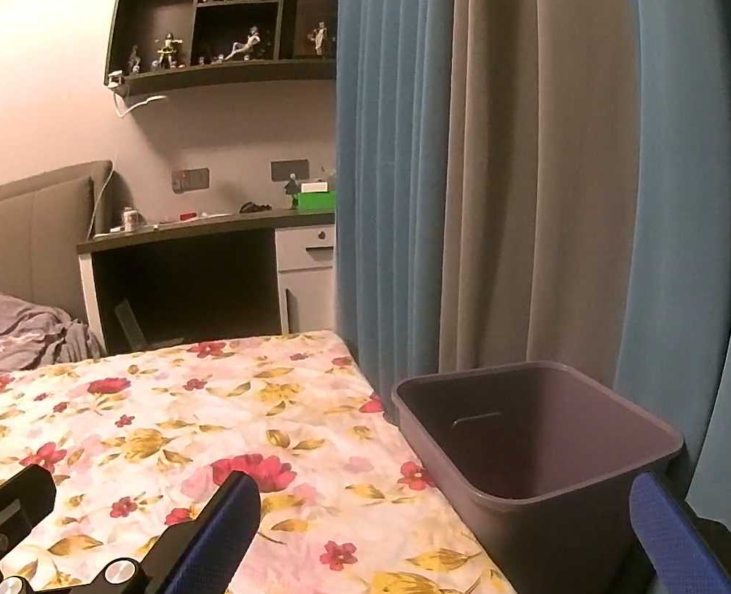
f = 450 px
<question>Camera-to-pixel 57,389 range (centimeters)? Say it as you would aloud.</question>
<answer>fifty-eight centimetres</answer>
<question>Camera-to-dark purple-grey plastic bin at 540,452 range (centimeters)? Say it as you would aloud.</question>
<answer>fifty-four centimetres</answer>
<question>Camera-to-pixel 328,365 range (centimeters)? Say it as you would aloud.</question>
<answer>sixty-four centimetres</answer>
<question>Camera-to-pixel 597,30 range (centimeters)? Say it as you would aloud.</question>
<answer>thirty-nine centimetres</answer>
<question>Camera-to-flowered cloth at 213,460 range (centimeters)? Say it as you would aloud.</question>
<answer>forty-one centimetres</answer>
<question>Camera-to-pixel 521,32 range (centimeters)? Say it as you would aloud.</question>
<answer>forty-nine centimetres</answer>
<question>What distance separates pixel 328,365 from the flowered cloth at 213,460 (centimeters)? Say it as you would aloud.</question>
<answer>twenty-six centimetres</answer>
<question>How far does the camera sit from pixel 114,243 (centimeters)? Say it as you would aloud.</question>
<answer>one hundred thirty-six centimetres</answer>
